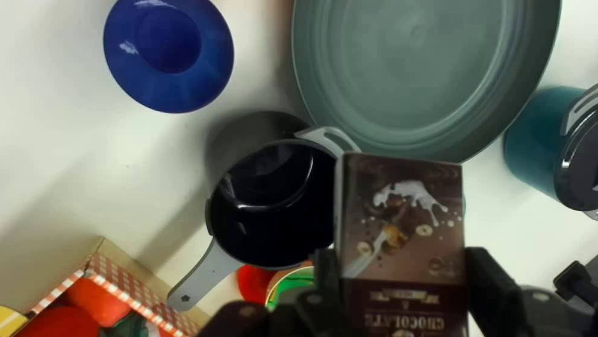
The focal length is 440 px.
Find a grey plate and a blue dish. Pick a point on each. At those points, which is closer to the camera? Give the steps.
Grey plate: at (419, 70), depth: about 41.8 cm
Blue dish: at (167, 43), depth: about 34.5 cm
Depths: 34.5 < 41.8
Answer: blue dish
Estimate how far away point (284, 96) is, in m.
0.391
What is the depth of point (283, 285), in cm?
43.4
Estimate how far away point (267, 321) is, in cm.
11.8
